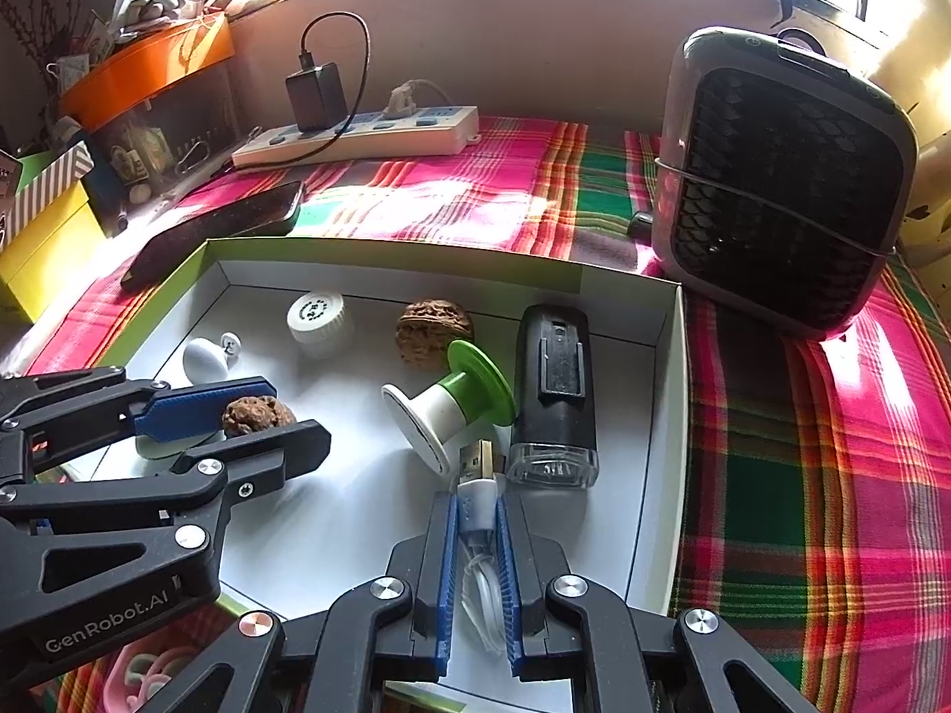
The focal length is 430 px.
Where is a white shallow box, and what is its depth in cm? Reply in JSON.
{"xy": [299, 546], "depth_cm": 12.9}
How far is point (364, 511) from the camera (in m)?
0.135
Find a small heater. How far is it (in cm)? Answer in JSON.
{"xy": [787, 162], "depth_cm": 11.0}
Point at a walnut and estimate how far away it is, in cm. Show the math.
Position in the image: (430, 325)
Edge pixels: (406, 362), (455, 304)
Apparent size = √((455 - 406)² + (362 - 304)²) = 76 px
True size ≈ 2.8 cm
Depth = focal length · true size / apparent size = 430 · 2.8 / 76 = 15.8 cm
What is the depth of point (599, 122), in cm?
38.3
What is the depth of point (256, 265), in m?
0.200
